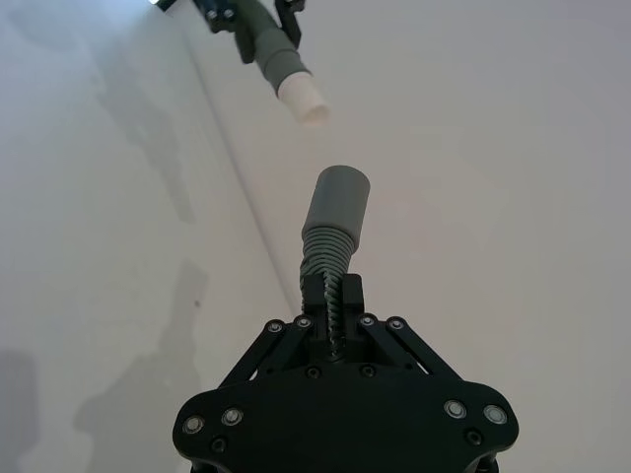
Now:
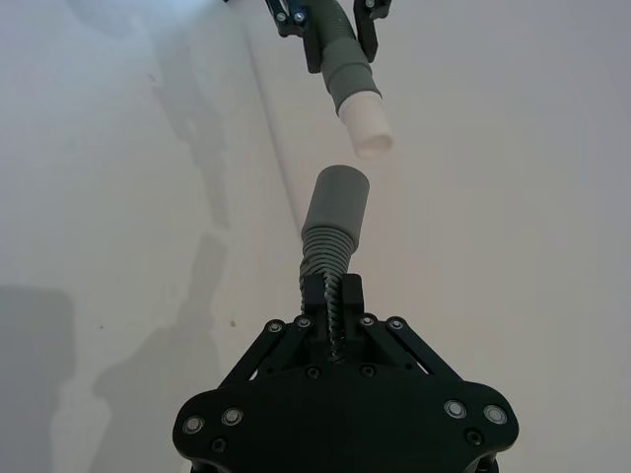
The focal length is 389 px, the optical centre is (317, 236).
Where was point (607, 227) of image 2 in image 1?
[525, 193]
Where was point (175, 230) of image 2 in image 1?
[130, 223]
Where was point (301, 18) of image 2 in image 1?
[230, 14]
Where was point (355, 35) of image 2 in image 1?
[280, 27]
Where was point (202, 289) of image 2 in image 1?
[160, 277]
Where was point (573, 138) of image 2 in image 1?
[490, 118]
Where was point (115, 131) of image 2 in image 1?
[63, 133]
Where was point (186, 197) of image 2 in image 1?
[138, 193]
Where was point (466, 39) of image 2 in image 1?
[391, 37]
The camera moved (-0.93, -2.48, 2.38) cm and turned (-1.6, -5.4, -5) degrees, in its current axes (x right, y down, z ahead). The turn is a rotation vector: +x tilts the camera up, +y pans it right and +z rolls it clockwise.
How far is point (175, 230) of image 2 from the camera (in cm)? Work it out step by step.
In image 1: (130, 223)
Lens distortion: small
Corrected for the turn = (130, 223) rotated by (1.6, 5.4, 5) degrees = (175, 199)
Parallax in y = 199 - 230 = -31 px
Pixels from centre = 199 - 236 = -37 px
Depth = (focal length * move down - pixels from centre * move ahead) / parallax = (389 * (-2.48) - (-37) * 2.38) / (-31) = (-964.72 - (-88.06)) / (-31) = -876.66 / (-31) = 28.3 cm
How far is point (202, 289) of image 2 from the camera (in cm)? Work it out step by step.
In image 1: (160, 277)
Lens distortion: small
Corrected for the turn = (160, 277) rotated by (1.6, 5.4, 5) degrees = (199, 253)
Parallax in y = 253 - 289 = -36 px
Pixels from centre = 253 - 236 = 17 px
Depth = (focal length * move down - pixels from centre * move ahead) / parallax = (389 * (-2.48) - 17 * 2.38) / (-36) = (-964.72 - 40.46) / (-36) = -1005.18 / (-36) = 27.9 cm
